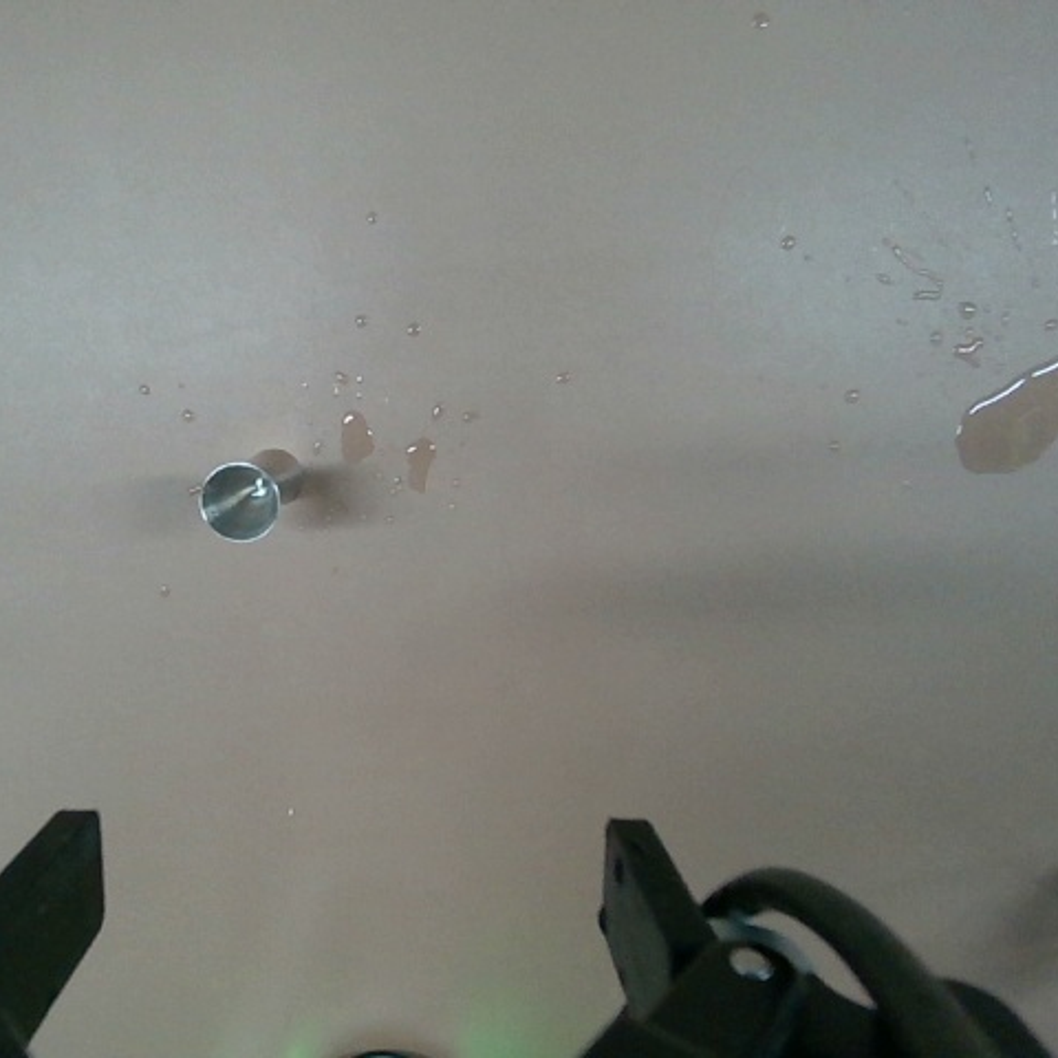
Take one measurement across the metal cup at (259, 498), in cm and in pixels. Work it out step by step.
True size ≈ 4.4 cm
Opposite edges: (226, 465), (277, 516)
Size in the image = √((277 − 226)² + (516 − 465)²) = 72 px
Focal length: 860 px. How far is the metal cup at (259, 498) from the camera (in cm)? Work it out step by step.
Distance = focal length × true size / size in the image = 860 × 4.4 / 72 = 52.6 cm
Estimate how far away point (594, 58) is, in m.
0.561
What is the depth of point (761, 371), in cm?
59.7
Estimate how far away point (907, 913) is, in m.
0.674
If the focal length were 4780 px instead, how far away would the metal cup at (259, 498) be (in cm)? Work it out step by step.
Distance = focal length × true size / size in the image = 4780 × 4.4 / 72 = 292.1 cm
